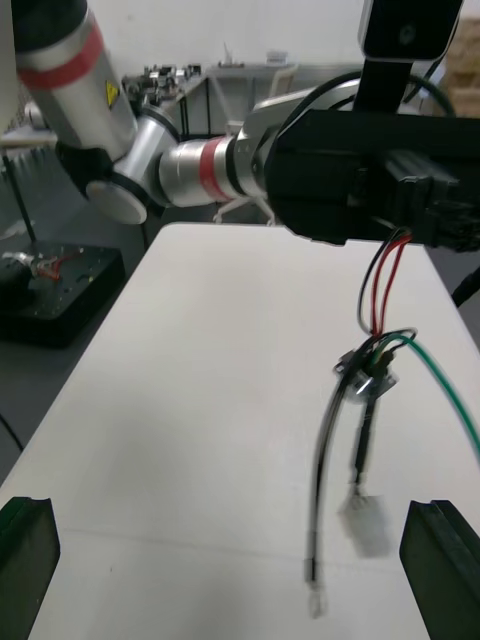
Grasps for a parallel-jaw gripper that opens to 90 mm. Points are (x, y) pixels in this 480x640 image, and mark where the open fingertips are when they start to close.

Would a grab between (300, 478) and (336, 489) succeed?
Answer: Yes

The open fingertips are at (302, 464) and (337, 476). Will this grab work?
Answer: Yes

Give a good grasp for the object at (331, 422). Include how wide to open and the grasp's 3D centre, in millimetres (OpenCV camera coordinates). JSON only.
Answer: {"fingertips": [[306, 497], [327, 502]], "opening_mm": 27, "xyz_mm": [105, 228, 498]}

